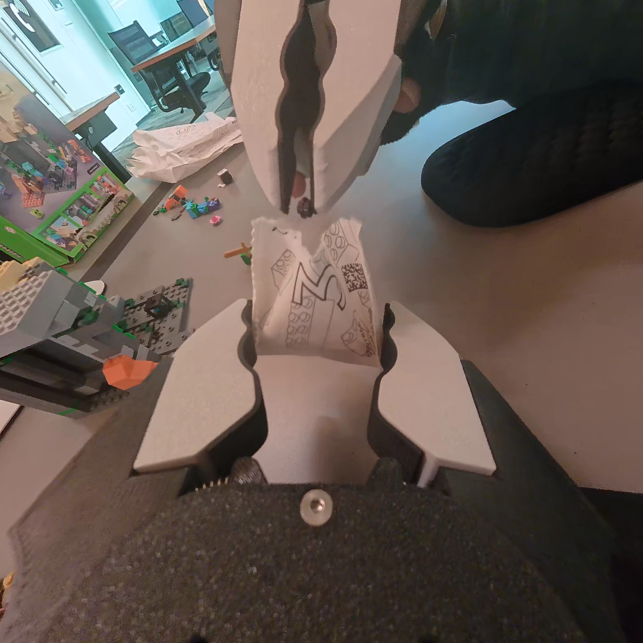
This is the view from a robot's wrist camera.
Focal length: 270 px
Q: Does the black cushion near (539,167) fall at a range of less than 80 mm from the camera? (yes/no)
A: no
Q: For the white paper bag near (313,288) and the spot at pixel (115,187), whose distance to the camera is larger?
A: the spot at pixel (115,187)
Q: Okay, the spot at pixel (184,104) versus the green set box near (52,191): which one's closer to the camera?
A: the green set box near (52,191)
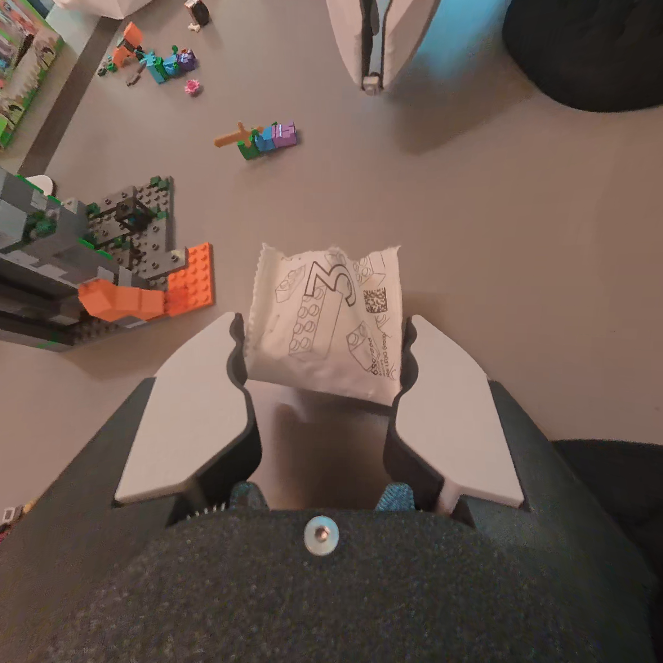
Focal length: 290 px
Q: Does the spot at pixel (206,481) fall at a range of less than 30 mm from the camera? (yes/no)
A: no
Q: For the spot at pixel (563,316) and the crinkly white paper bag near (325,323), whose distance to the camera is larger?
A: the spot at pixel (563,316)
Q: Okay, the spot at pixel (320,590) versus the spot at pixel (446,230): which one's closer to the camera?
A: the spot at pixel (320,590)
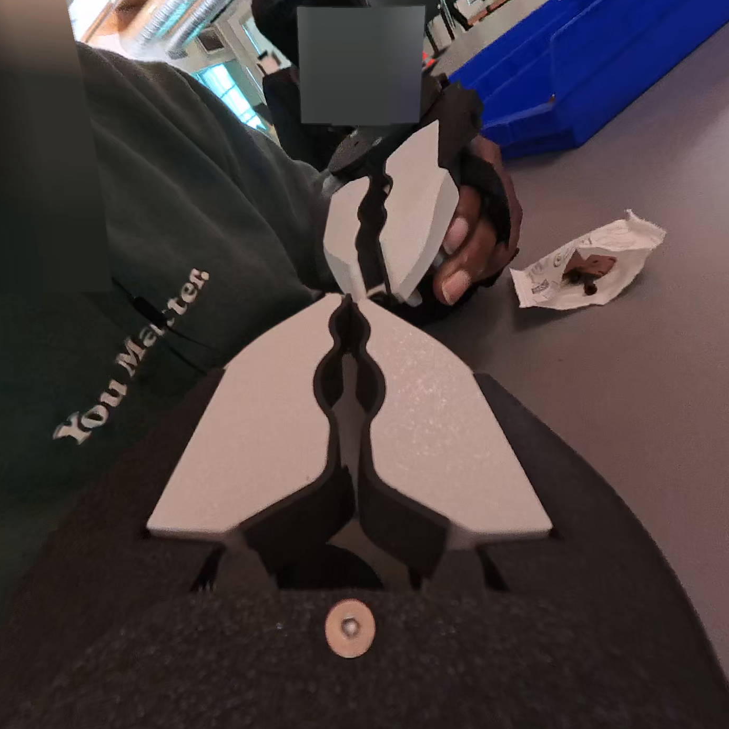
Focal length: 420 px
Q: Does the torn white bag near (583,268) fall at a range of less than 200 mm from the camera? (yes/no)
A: no
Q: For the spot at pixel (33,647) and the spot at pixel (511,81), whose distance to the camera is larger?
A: the spot at pixel (511,81)
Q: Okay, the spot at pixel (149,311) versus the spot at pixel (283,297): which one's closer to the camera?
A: the spot at pixel (149,311)
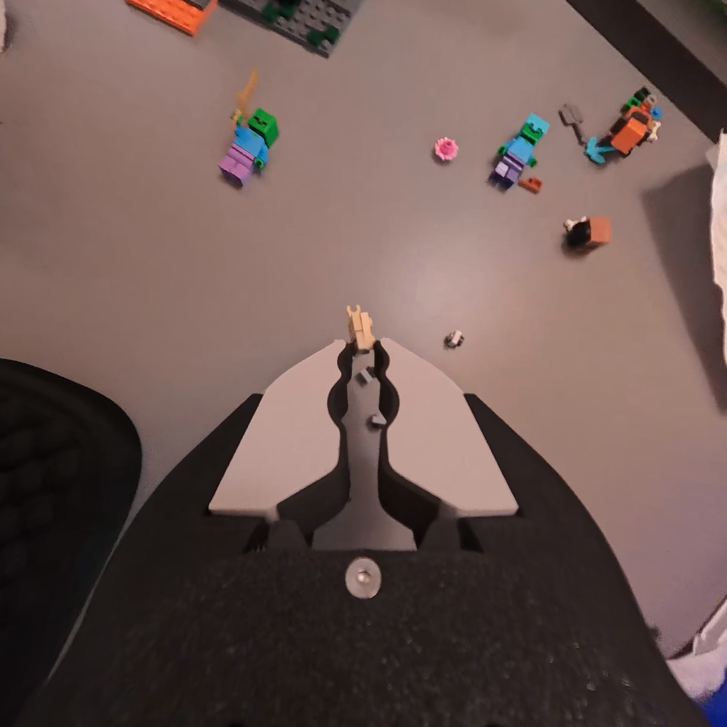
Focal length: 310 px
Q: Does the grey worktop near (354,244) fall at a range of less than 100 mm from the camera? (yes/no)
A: no
